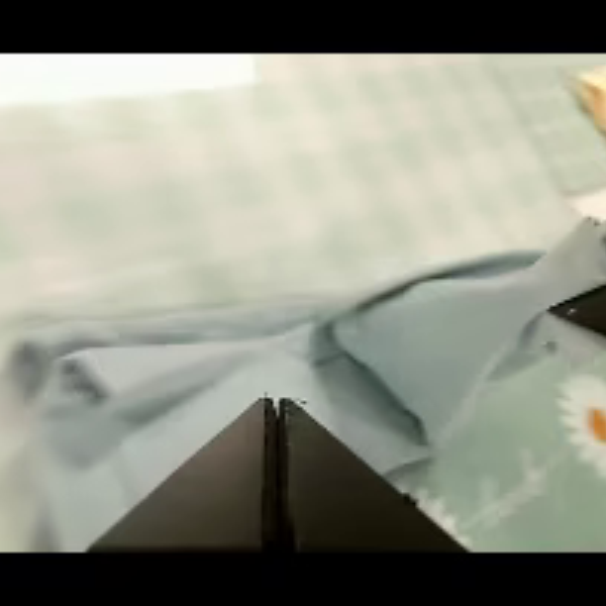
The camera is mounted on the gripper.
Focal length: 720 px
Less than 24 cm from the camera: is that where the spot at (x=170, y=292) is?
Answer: No.
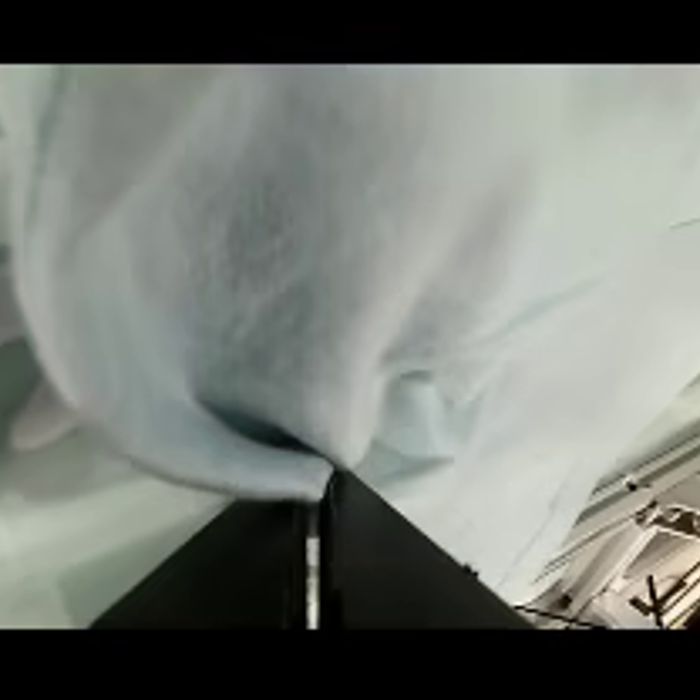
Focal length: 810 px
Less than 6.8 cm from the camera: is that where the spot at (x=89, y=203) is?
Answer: No.
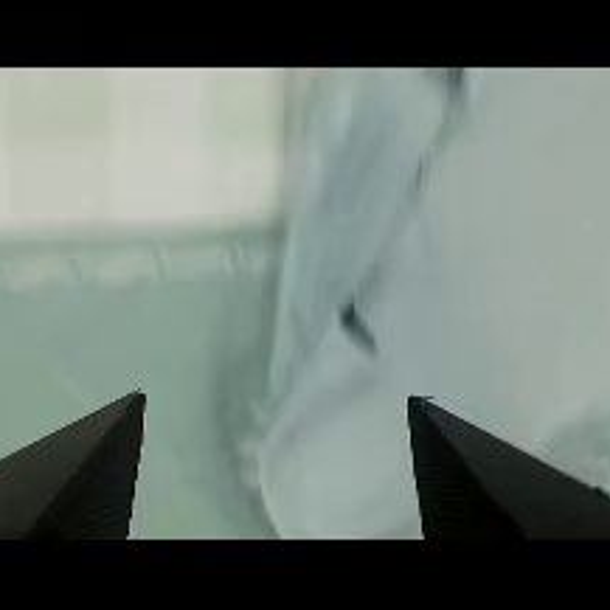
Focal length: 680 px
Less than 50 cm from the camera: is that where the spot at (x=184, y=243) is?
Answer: Yes.
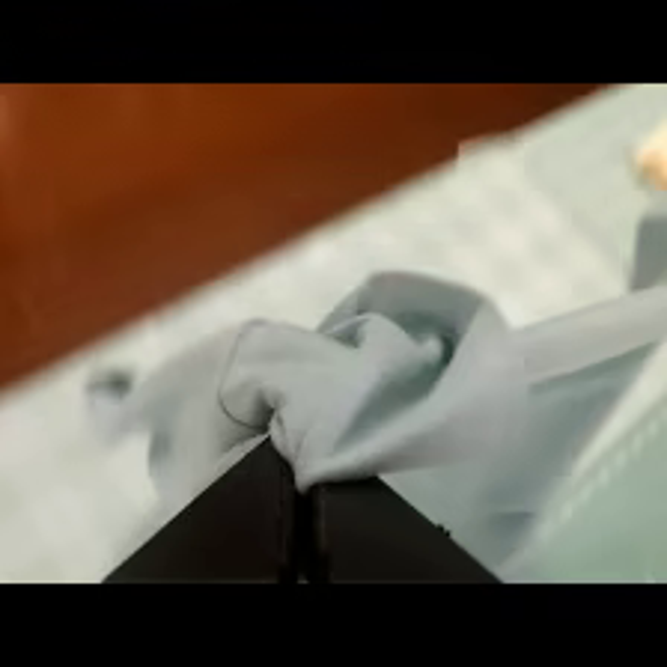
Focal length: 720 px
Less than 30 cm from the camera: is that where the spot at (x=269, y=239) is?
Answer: No.
